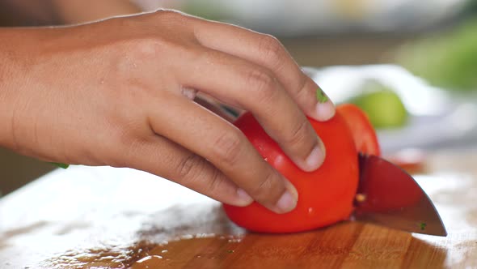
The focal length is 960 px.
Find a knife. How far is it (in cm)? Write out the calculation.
Position in the image: (394, 198)
Opposite edges: (360, 173), (445, 236)
Size in pixels = √((445 - 360)² + (236 - 173)²) = 106 px
Real size ≈ 5.4 cm
Depth = focal length · real size / size in pixels = 960 · 5.4 / 106 = 48.9 cm
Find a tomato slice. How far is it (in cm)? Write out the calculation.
Position in the image: (360, 129)
Opposite edges: (344, 104), (376, 155)
Size in pixels = √((376 - 344)² + (155 - 104)²) = 60 px
Real size ≈ 3.3 cm
Depth = focal length · real size / size in pixels = 960 · 3.3 / 60 = 52.8 cm
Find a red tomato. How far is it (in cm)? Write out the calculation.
Position in the image: (310, 186)
Opposite edges: (237, 224), (373, 131)
Size in pixels = √((373 - 237)² + (224 - 131)²) = 165 px
Real size ≈ 8.1 cm
Depth = focal length · real size / size in pixels = 960 · 8.1 / 165 = 47.1 cm
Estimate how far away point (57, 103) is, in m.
0.420
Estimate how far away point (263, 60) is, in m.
0.429
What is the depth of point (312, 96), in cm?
44.7
